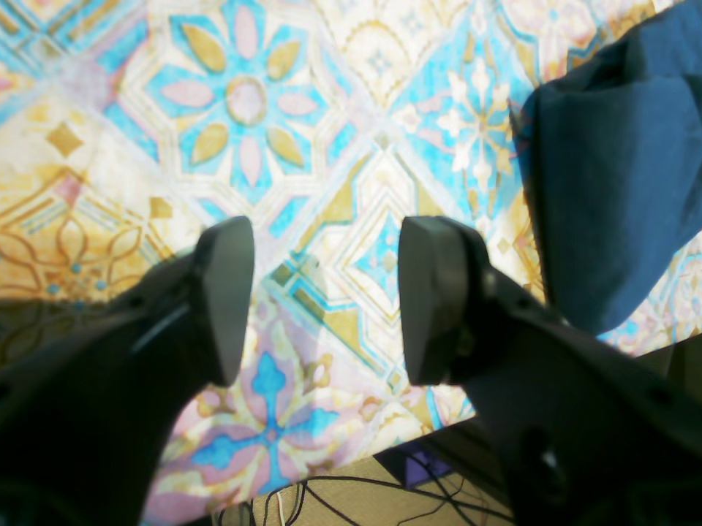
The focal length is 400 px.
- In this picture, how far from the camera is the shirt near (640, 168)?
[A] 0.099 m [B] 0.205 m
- [B] 0.205 m
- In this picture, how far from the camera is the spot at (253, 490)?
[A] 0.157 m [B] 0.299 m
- [A] 0.157 m
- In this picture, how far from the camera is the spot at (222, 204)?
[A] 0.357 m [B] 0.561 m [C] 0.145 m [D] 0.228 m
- [C] 0.145 m
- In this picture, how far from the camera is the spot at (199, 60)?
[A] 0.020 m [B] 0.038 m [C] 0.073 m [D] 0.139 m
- [D] 0.139 m
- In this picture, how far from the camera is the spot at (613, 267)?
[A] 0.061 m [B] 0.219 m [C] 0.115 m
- [B] 0.219 m
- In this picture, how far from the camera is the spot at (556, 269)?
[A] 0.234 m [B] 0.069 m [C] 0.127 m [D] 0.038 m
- [A] 0.234 m
